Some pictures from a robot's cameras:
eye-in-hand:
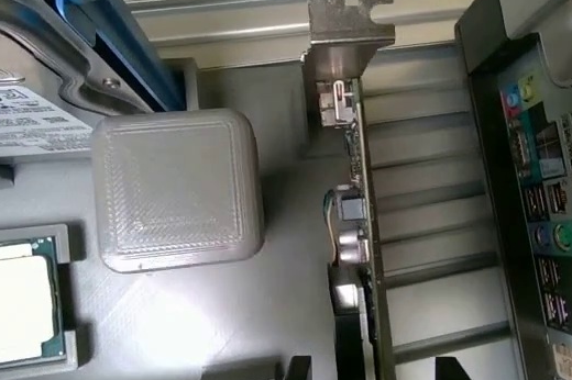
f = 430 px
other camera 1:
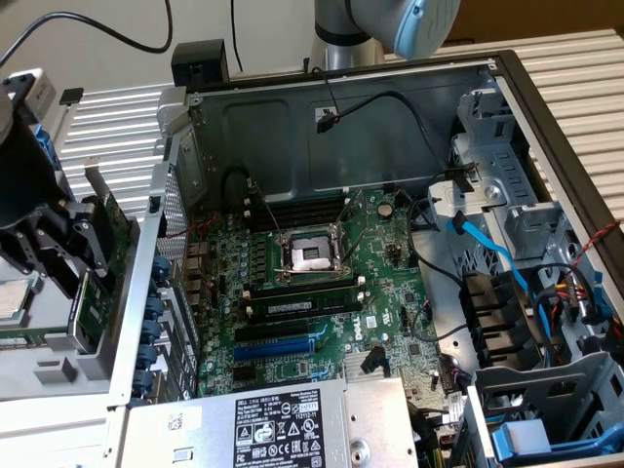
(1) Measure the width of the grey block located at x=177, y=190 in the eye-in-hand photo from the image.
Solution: around 29 millimeters
